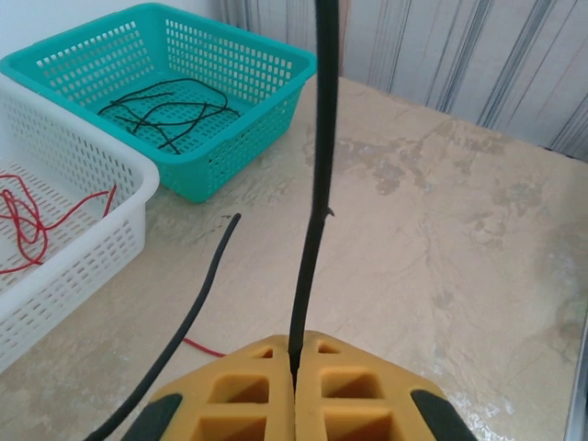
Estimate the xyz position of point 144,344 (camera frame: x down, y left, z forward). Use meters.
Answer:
(0.117, 0.135, 0.331)

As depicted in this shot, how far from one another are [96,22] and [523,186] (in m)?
0.651

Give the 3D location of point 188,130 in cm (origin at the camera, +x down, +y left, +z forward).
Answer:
(-12.8, 14.9, 52.6)

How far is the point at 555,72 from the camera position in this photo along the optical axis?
0.510 m

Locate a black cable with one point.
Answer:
(319, 165)

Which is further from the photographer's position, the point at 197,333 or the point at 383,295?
the point at 383,295

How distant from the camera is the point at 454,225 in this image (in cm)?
42.4

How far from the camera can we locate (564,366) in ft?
1.051

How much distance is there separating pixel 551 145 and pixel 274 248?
495mm

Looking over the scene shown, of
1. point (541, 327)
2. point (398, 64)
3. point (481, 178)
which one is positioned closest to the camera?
point (541, 327)

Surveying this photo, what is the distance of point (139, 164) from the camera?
1.089ft

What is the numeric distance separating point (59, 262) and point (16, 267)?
16.1 cm

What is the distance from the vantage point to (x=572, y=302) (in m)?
0.360

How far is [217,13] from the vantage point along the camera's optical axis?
0.801m

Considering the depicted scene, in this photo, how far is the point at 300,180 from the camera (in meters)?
0.469

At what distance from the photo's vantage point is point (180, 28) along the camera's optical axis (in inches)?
22.44

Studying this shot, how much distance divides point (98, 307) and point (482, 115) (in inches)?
24.98

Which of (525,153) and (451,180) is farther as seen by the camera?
(525,153)
